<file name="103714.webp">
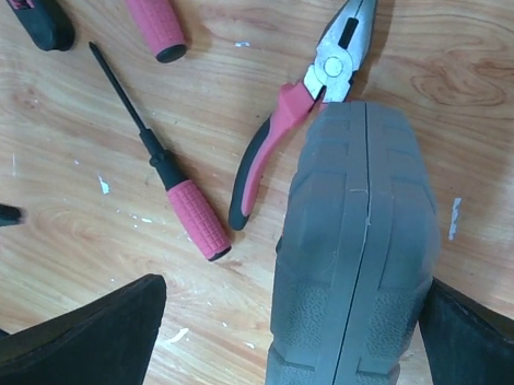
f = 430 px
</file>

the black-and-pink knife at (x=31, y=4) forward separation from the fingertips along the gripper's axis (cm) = 19
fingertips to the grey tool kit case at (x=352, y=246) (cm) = 4
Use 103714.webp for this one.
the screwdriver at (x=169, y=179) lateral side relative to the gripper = left
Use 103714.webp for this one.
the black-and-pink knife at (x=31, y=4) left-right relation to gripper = left
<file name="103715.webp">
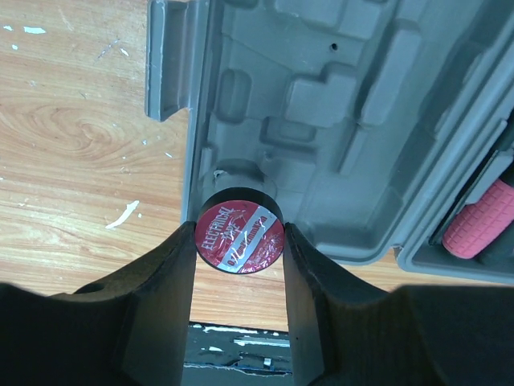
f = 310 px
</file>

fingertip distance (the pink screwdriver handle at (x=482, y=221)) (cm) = 14
